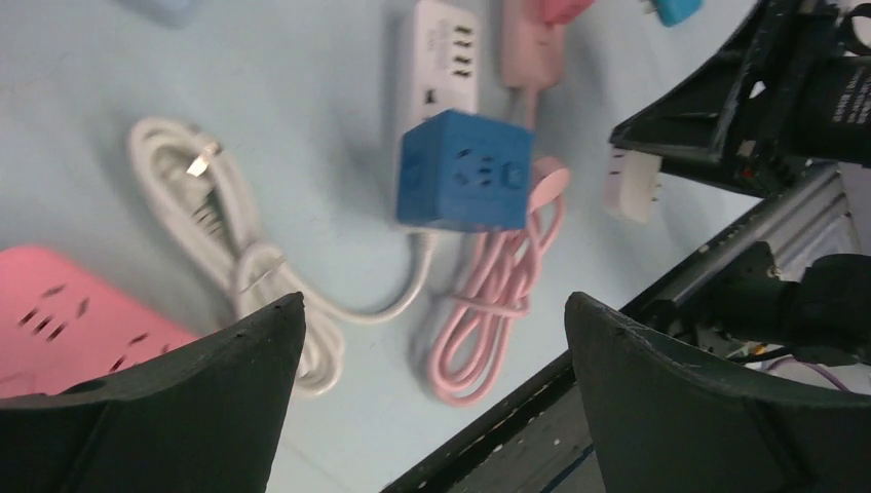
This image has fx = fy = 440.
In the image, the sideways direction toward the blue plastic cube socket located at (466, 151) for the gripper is right.
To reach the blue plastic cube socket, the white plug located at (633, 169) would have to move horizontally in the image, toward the left.
